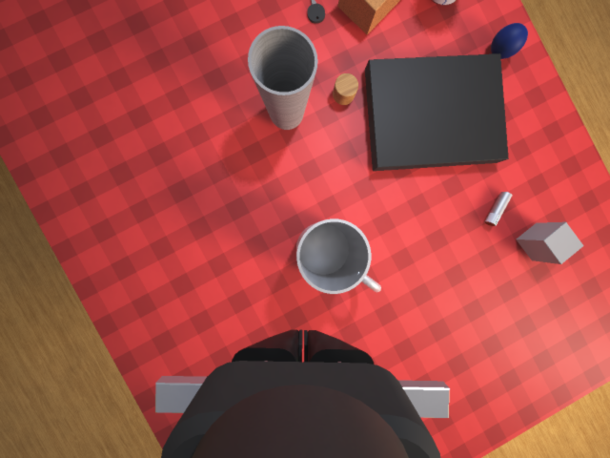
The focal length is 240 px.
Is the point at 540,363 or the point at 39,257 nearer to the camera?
the point at 540,363

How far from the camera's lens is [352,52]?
347 mm

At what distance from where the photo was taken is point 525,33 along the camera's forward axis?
31.8 centimetres

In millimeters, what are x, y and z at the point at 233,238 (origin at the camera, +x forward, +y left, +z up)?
(338, 100, -13)

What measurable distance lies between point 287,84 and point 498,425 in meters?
0.569

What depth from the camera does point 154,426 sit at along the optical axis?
0.332 meters

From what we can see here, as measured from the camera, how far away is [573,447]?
116.1 cm

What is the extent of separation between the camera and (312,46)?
0.781ft

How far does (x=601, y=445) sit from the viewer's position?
1167 millimetres

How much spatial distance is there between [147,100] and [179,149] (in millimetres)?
81

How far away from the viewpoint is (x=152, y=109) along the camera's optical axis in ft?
1.097

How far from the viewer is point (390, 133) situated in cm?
32.7

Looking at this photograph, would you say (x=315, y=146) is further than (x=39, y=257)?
No

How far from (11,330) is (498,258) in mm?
1769

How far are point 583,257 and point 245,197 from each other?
0.511 meters

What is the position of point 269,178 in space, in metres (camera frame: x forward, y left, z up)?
(0.341, 0.051, 0.071)
